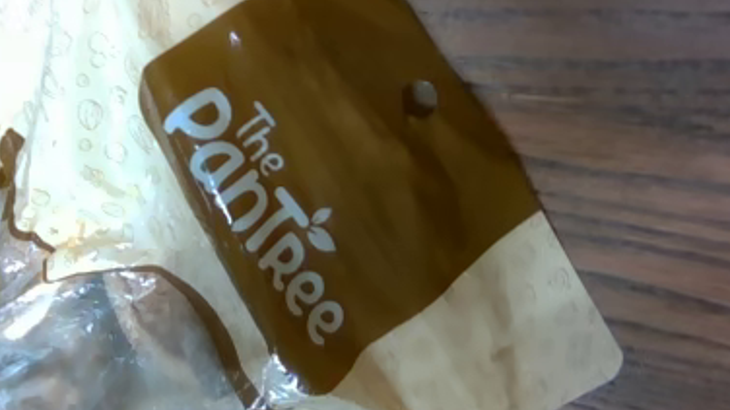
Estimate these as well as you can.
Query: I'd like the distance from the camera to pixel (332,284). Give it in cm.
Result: Roughly 13.1 cm
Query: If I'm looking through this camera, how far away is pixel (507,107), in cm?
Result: Roughly 14.0 cm
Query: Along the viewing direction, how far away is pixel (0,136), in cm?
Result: Roughly 15.2 cm
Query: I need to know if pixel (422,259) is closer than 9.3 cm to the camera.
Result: No
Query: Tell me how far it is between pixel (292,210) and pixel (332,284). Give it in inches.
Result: Roughly 0.7 in
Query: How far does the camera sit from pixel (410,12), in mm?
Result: Roughly 137 mm
